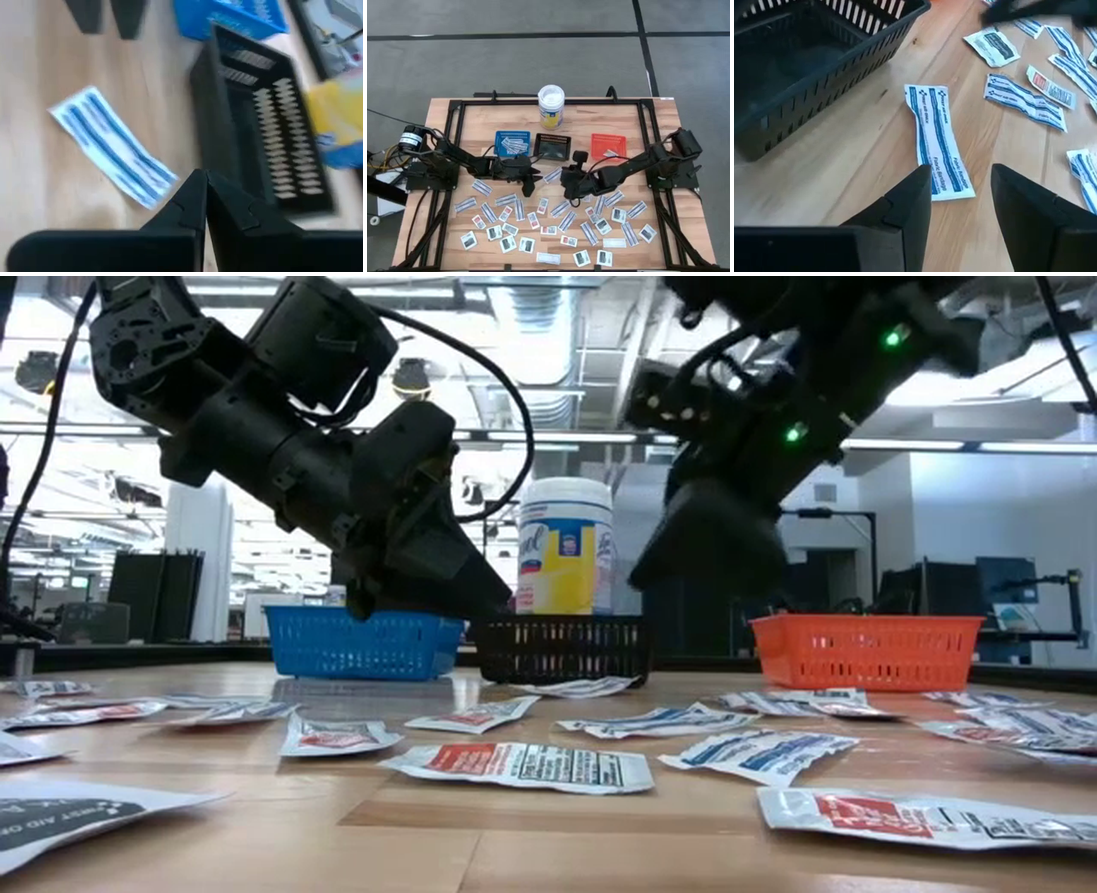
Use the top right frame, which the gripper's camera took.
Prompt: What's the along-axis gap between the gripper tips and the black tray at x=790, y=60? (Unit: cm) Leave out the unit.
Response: 9.3

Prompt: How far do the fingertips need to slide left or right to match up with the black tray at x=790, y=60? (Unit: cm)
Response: 11.9 to the left

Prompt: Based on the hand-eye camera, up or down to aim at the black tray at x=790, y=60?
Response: up

